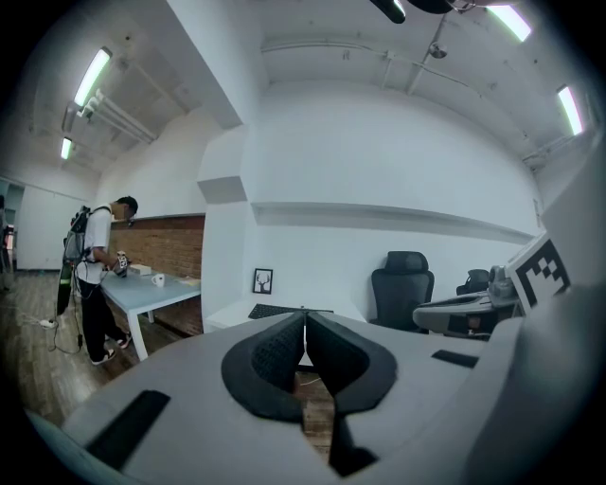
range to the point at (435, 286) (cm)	101.3
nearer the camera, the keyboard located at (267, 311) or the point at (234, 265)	keyboard located at (267, 311)
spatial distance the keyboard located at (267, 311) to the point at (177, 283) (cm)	101.7
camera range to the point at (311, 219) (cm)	118.9
